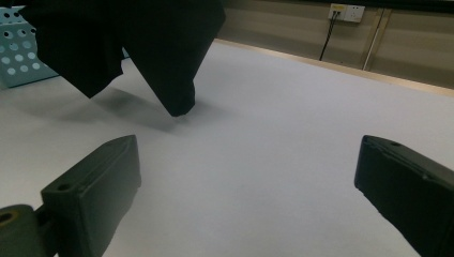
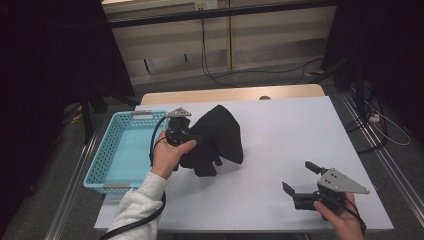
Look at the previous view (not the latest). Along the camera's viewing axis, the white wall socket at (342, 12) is 1.268 m out.
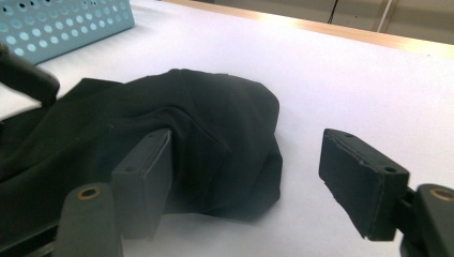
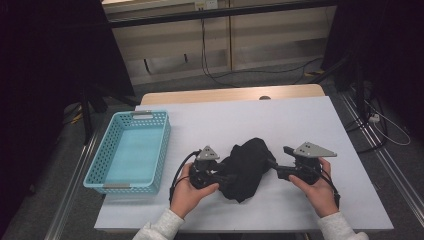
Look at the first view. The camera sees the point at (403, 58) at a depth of 1.233 m.
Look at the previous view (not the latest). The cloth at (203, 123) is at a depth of 0.133 m.
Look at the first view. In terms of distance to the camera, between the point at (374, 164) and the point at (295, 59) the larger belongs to the point at (295, 59).
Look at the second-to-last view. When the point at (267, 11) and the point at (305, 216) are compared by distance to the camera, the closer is the point at (305, 216).
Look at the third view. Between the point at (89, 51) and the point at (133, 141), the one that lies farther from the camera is the point at (89, 51).
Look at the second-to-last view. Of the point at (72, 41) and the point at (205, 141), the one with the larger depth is the point at (72, 41).
